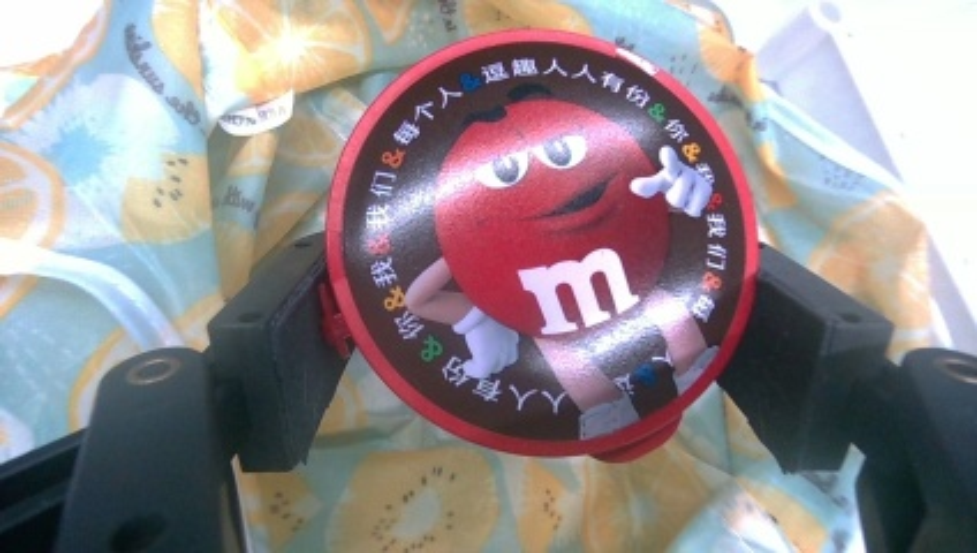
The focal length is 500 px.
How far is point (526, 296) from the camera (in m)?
0.07
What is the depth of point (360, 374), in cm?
15.4
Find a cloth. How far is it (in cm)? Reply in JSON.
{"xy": [167, 171], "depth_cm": 11.2}
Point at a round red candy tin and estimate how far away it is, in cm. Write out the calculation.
Position in the image: (540, 229)
Endpoints: (331, 208), (751, 278)
Size in pixels = √((751 − 331)² + (278 − 208)²) = 426 px
True size ≈ 6.1 cm
Depth = focal length × true size ÷ size in pixels = 500 × 6.1 ÷ 426 = 7.2 cm
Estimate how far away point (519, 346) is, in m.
0.07
